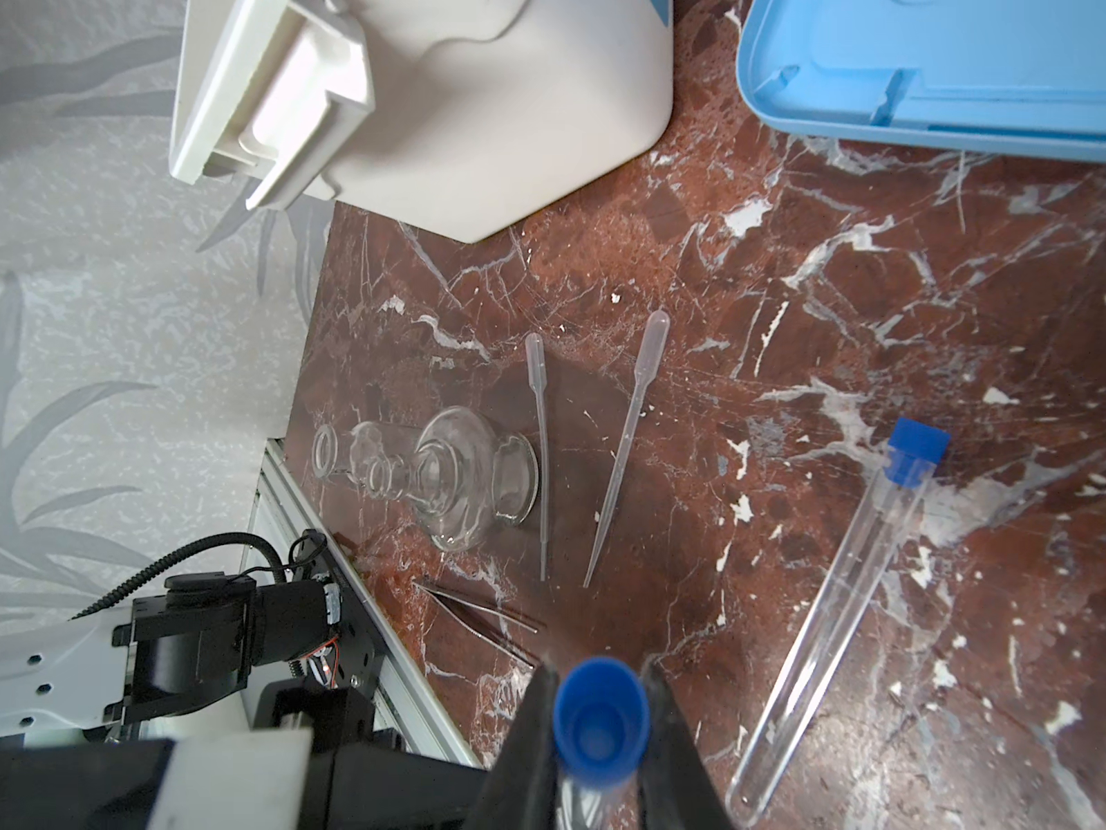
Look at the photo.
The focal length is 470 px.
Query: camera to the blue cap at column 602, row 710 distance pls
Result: 79 mm from the camera.
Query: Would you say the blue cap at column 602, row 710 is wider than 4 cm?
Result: no
